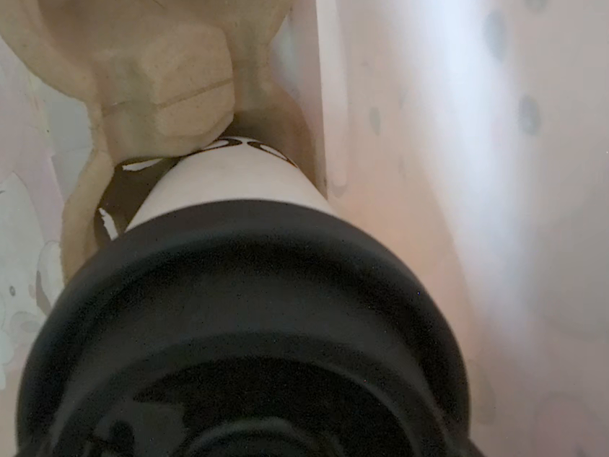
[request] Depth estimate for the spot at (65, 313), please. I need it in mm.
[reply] Somewhere near 81 mm.
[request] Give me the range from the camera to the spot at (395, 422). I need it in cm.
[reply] I'd estimate 7.7 cm.
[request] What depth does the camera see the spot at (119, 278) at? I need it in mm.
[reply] Estimated at 80 mm.
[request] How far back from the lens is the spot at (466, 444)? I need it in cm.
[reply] Close to 8.1 cm.
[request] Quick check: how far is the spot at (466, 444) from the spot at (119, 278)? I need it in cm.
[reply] It's about 5.9 cm.
